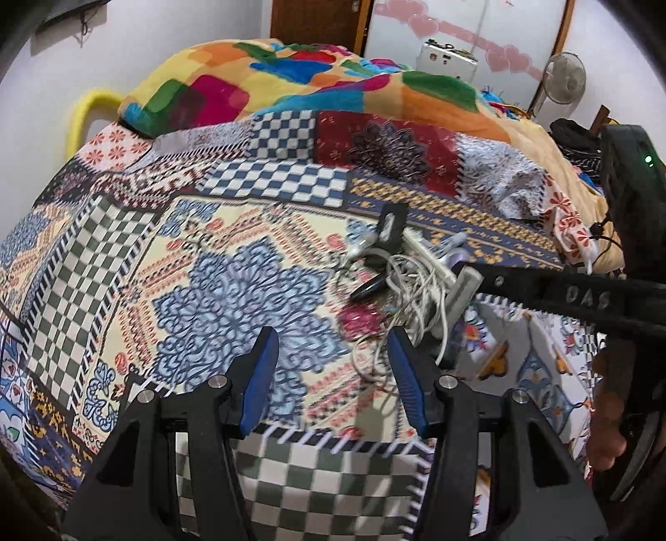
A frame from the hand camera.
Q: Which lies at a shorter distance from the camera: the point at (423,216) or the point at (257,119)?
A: The point at (423,216)
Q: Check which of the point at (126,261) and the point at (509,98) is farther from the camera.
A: The point at (509,98)
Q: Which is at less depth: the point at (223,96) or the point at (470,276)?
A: The point at (470,276)
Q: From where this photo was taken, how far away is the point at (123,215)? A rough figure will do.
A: 8 in
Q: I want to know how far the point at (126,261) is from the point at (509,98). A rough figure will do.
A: 92 in
